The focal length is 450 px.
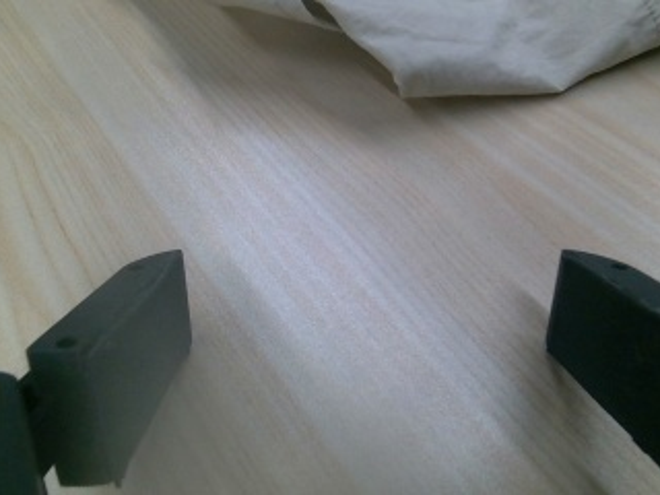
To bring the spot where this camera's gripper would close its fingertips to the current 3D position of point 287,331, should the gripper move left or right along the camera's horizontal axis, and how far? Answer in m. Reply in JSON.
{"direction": "left", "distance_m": 0.018}

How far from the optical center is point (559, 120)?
0.13 metres

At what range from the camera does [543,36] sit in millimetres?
135

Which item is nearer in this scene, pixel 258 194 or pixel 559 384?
pixel 559 384

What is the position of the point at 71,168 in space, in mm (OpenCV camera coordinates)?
(-70, -21, 120)

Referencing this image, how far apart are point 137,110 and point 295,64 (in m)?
0.05

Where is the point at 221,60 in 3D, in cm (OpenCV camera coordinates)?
(-3.4, -5.9, 14.0)

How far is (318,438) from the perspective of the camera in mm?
88

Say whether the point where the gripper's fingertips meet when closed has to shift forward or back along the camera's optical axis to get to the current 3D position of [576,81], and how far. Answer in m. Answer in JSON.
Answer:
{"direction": "forward", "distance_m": 0.021}

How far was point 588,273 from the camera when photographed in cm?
7.5

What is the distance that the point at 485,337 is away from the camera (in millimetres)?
97

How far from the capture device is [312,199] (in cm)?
11.5

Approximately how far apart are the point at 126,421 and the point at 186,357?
0.094 feet

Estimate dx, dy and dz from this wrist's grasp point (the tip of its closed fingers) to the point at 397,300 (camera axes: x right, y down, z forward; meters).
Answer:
(0.007, 0.006, -0.011)

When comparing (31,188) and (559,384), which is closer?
(559,384)

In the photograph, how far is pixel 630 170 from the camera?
0.12m

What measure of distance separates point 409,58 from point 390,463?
9.2 cm

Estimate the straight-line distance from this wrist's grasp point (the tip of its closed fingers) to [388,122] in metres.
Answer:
0.04

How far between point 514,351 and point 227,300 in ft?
0.21

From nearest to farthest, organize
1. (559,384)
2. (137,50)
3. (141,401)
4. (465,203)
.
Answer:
(141,401)
(559,384)
(465,203)
(137,50)

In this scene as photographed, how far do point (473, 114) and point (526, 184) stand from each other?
0.088 feet

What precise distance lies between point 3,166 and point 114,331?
0.09 meters

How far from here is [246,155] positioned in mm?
121

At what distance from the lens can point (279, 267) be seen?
10.6cm

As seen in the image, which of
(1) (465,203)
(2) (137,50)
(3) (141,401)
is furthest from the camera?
(2) (137,50)

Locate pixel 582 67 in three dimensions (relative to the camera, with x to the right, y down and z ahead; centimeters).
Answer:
(7.6, -5.4, 13.4)

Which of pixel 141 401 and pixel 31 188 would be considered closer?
pixel 141 401
